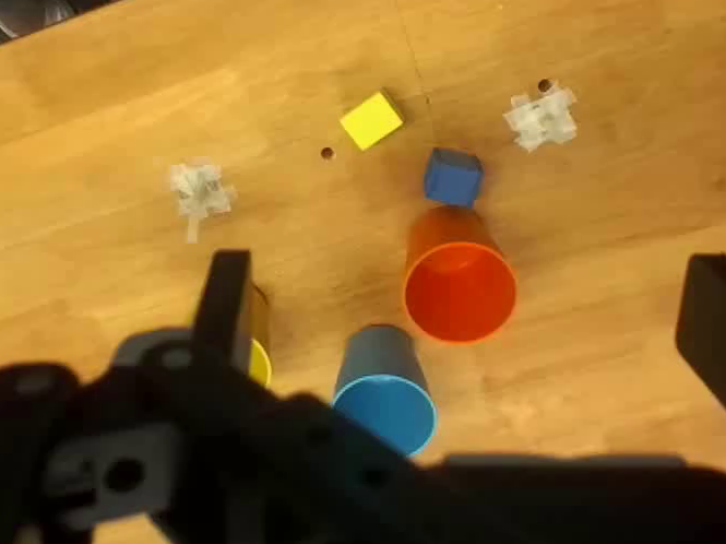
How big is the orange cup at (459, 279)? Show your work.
True size ≈ 9.6 cm
Endpoints: (459, 208), (459, 341)
Apparent size = 341 - 208 = 133 px
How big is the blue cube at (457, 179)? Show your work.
True size ≈ 3.8 cm
Endpoints: (426, 171), (480, 185)
Apparent size = √((480 - 426)² + (185 - 171)²) = 56 px
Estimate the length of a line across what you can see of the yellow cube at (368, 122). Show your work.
True size ≈ 3.6 cm
Endpoints: (350, 136), (393, 106)
Apparent size = √((393 - 350)² + (136 - 106)²) = 52 px
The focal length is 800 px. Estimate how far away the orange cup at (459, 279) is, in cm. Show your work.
Depth = focal length · true size / apparent size = 800 · 9.6 / 133 = 57.7 cm
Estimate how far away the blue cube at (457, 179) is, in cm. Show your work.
Depth = focal length · true size / apparent size = 800 · 3.8 / 56 = 54.3 cm
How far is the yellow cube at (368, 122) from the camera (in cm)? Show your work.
Depth = focal length · true size / apparent size = 800 · 3.6 / 52 = 55.4 cm
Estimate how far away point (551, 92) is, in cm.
55.8
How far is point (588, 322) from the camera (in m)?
0.626
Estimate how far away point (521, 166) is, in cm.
58.1
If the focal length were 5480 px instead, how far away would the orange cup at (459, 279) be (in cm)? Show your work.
Depth = focal length · true size / apparent size = 5480 · 9.6 / 133 = 395.5 cm
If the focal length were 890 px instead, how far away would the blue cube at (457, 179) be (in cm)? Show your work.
Depth = focal length · true size / apparent size = 890 · 3.8 / 56 = 60.4 cm
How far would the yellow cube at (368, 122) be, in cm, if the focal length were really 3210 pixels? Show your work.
Depth = focal length · true size / apparent size = 3210 · 3.6 / 52 = 222.2 cm
